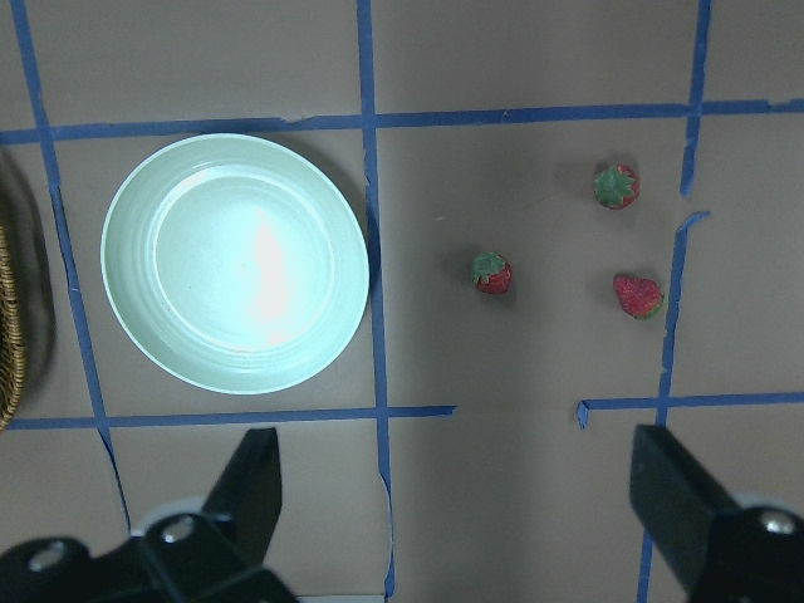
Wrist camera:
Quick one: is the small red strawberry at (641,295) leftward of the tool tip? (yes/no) No
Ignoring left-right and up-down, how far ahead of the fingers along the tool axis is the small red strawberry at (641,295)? 29 cm
